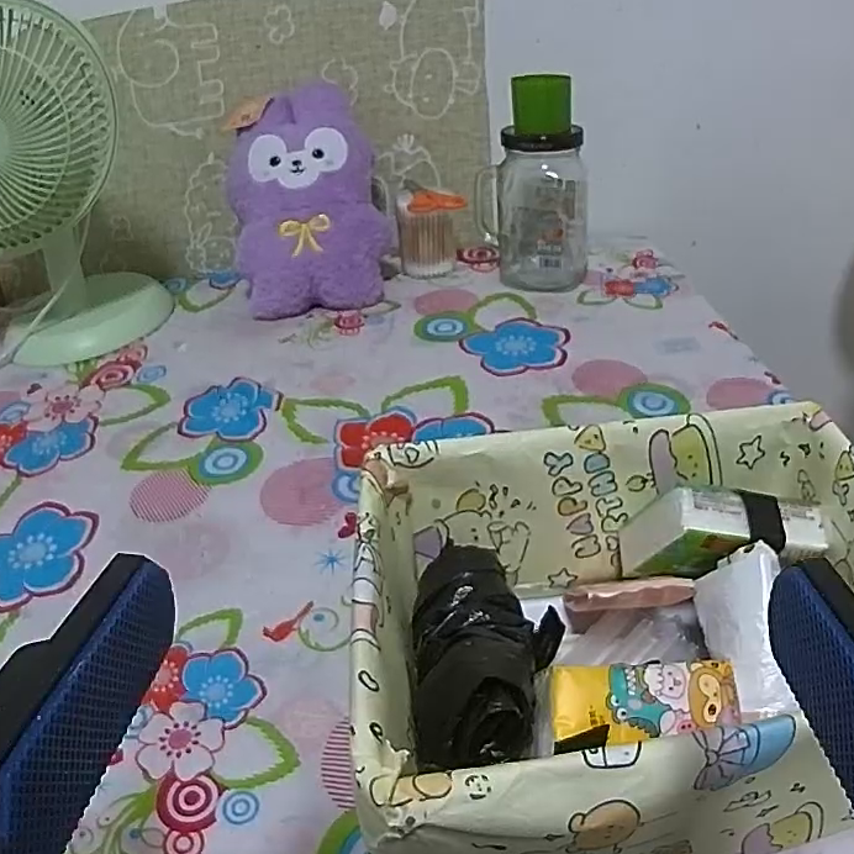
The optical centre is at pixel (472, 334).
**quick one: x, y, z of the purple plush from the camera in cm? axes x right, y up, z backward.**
[-13.3, 9.8, -63.6]

